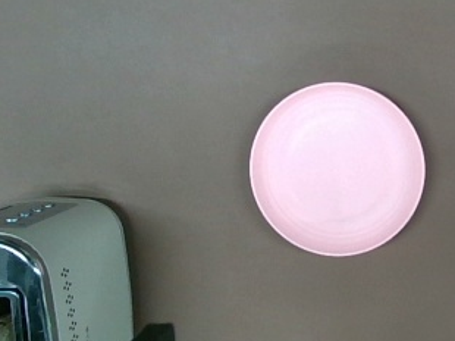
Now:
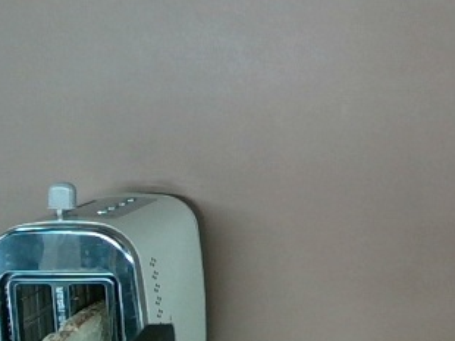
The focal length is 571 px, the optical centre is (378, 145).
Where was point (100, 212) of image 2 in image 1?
[10, 220]
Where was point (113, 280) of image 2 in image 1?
[18, 292]
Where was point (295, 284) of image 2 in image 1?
[226, 290]
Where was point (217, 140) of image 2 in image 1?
[144, 142]
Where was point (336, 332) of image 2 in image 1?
[269, 339]
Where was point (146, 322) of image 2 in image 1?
[55, 336]
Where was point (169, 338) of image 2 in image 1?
on the gripper
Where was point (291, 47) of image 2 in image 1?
[220, 47]
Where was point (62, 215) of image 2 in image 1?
out of view
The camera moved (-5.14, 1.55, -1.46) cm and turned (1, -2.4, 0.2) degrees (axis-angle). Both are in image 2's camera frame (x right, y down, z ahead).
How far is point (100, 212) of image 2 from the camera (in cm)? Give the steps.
Same point in image 1: (10, 220)
Lens distortion: too large to triangulate
Estimated depth: about 58.2 cm
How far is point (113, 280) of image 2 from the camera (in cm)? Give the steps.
Same point in image 1: (18, 292)
Lens distortion: too large to triangulate
Estimated depth: about 52.7 cm
